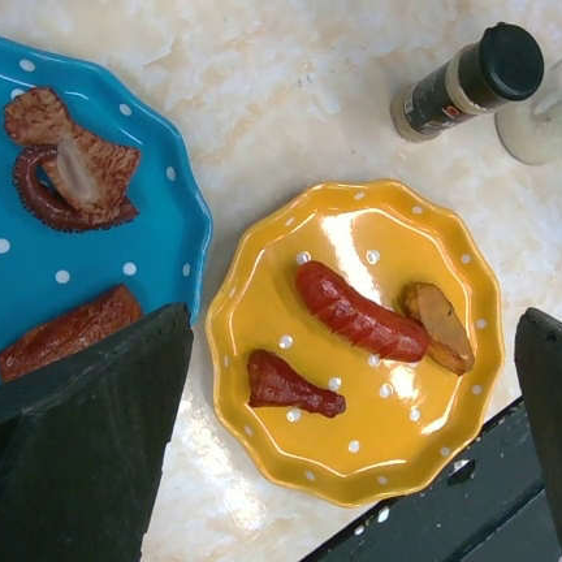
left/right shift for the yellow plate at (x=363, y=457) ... Right by 1.0 cm
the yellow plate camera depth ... 35.1 cm
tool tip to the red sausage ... 17.7 cm
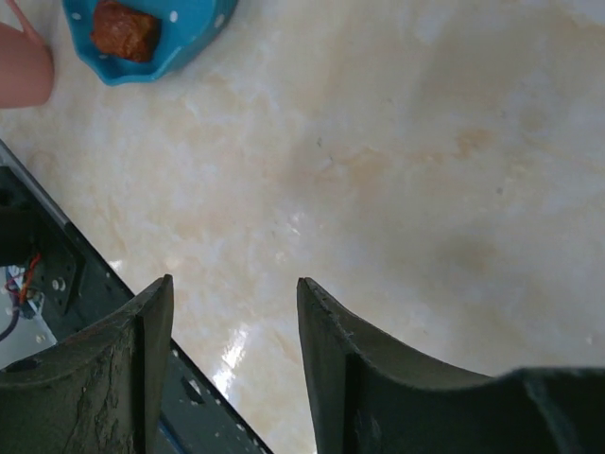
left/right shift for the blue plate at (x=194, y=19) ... Left by 2.8 cm
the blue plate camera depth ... 25.4 cm
